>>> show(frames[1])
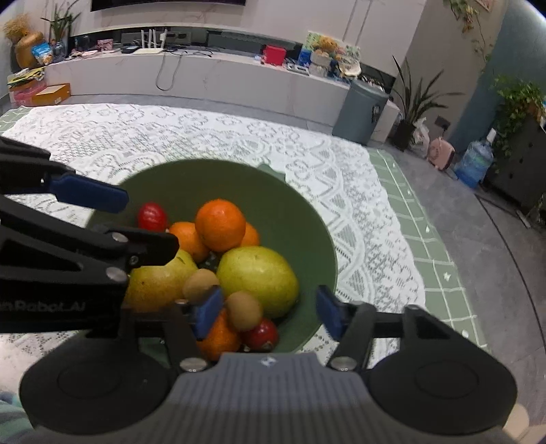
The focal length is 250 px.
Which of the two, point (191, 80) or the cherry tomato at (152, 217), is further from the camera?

The farther one is point (191, 80).

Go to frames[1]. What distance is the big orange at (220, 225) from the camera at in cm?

Close to 20.2 cm.

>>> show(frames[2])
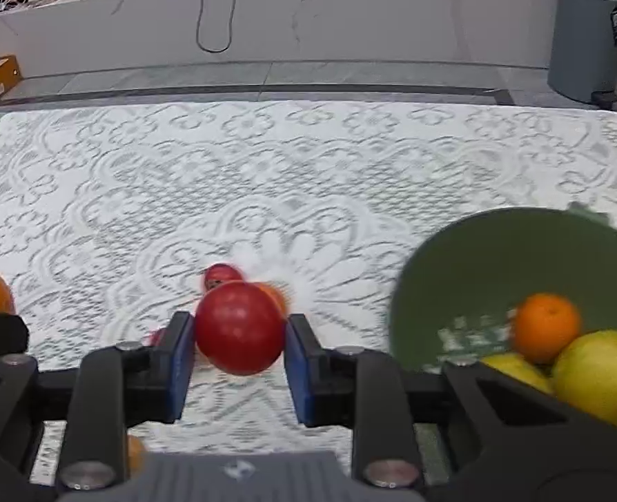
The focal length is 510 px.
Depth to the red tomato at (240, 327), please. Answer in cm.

That's 13.5 cm.

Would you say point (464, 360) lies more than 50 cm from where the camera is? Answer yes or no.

No

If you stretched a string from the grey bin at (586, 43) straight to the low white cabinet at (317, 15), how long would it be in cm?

They're about 90.2 cm apart.

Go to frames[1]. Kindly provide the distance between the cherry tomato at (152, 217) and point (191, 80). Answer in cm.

That's roughly 159.9 cm.

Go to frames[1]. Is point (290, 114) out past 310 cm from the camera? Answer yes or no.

No

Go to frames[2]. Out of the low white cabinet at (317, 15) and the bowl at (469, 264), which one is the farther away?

It's the low white cabinet.

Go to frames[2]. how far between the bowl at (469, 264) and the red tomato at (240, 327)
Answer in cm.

About 22.6 cm.

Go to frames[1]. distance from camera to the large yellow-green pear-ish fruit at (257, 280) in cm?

19.0 cm.

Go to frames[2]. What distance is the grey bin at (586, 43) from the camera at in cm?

It's roughly 134.8 cm from the lens.

